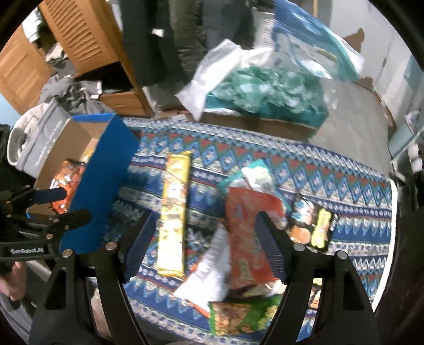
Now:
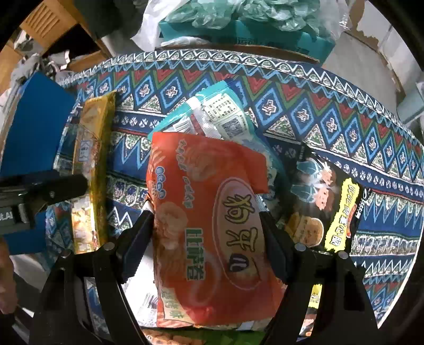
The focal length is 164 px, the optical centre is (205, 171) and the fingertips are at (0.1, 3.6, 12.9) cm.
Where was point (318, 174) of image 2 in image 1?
[306, 208]
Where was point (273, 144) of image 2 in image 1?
[284, 193]
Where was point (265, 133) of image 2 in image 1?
[279, 187]
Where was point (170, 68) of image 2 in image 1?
[227, 143]
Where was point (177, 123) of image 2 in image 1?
[237, 181]
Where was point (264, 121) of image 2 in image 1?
[279, 181]
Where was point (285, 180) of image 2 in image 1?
[290, 211]
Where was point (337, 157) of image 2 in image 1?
[319, 199]
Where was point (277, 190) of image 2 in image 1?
[287, 216]
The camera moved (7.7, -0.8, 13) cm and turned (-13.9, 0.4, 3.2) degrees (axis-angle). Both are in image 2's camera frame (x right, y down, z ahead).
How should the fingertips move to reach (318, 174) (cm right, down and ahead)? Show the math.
Match in image 1: (306, 208)
Lens distortion: too large to triangulate
Depth by eye ≈ 11.4 cm
Right of the camera ≈ 9.6 cm
Down from the camera ≈ 0.2 cm
From the fingertips = (right, down, depth) − fingertips = (9.6, 0.2, 11.4) − (0.1, 3.6, 12.9) = (9.5, -3.4, -1.5) cm
Would closing now pinch that exact spot? no
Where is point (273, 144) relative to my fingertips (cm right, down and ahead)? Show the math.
Match in image 1: (284, 193)
Lens distortion: too large to triangulate
Depth by eye ≈ 14.6 cm
Right of the camera ≈ 6.6 cm
Down from the camera ≈ -2.6 cm
From the fingertips = (right, down, depth) − fingertips = (6.6, -2.6, 14.6) − (0.1, 3.6, 12.9) = (6.5, -6.2, 1.7) cm
Would closing now pinch that exact spot? no
